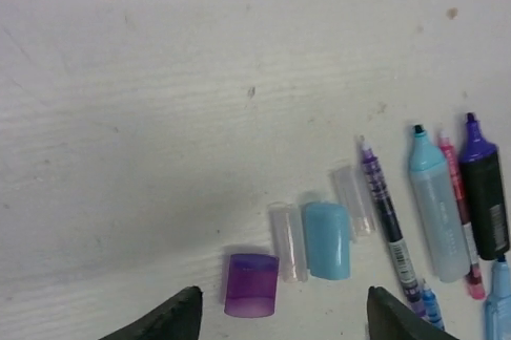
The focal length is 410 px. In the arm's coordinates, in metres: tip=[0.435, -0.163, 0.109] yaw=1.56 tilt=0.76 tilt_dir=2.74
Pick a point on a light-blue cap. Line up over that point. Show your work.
Light-blue cap: pixel (325, 220)
Spot straight below the gripper: (250, 254)
Offset right in the picture ~ 0.038 m
Offset up in the picture ~ 0.016 m
Picture right, in the arm's axes = (cos(yaw), sin(yaw)) = (cos(1.56), sin(1.56)) = (0.011, 1.000)
Picture up, in the arm's axes = (-sin(yaw), cos(yaw)) = (-1.000, 0.011)
Move = offset right * picture right + offset up * picture up = 0.038 * (0.011, 1.000) + 0.016 * (-1.000, 0.011) = (-0.016, 0.038) m
Target = tip + move = (0.435, -0.163) + (-0.016, 0.038) = (0.419, -0.125) m
Length of the move = sqrt((-0.016)**2 + 0.038**2) = 0.041 m
Lined up before the move (within 0.02 m)? 0.041 >= 0.02, so no
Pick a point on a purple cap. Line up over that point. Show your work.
Purple cap: pixel (253, 273)
Spot straight below the gripper: (250, 254)
Offset right in the picture ~ 0.001 m
Offset up in the picture ~ -0.009 m
Picture right, in the arm's axes = (cos(yaw), sin(yaw)) = (cos(1.56), sin(1.56)) = (0.011, 1.000)
Picture up, in the arm's axes = (-sin(yaw), cos(yaw)) = (-1.000, 0.011)
Move = offset right * picture right + offset up * picture up = 0.001 * (0.011, 1.000) + (-0.009) * (-1.000, 0.011) = (0.009, 0.001) m
Target = tip + move = (0.435, -0.163) + (0.009, 0.001) = (0.444, -0.162) m
Length of the move = sqrt(0.009**2 + 0.001**2) = 0.009 m
Lined up before the move (within 0.02 m)? 0.009 < 0.02, so yes
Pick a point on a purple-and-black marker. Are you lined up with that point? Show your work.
Purple-and-black marker: pixel (372, 171)
Spot straight below the gripper: (250, 254)
Offset right in the picture ~ 0.070 m
Offset up in the picture ~ 0.042 m
Picture right, in the arm's axes = (cos(yaw), sin(yaw)) = (cos(1.56), sin(1.56)) = (0.011, 1.000)
Picture up, in the arm's axes = (-sin(yaw), cos(yaw)) = (-1.000, 0.011)
Move = offset right * picture right + offset up * picture up = 0.070 * (0.011, 1.000) + 0.042 * (-1.000, 0.011) = (-0.041, 0.070) m
Target = tip + move = (0.435, -0.163) + (-0.041, 0.070) = (0.394, -0.093) m
Length of the move = sqrt((-0.041)**2 + 0.070**2) = 0.081 m
Lined up (within 0.02 m)? 0.081 >= 0.02, so no
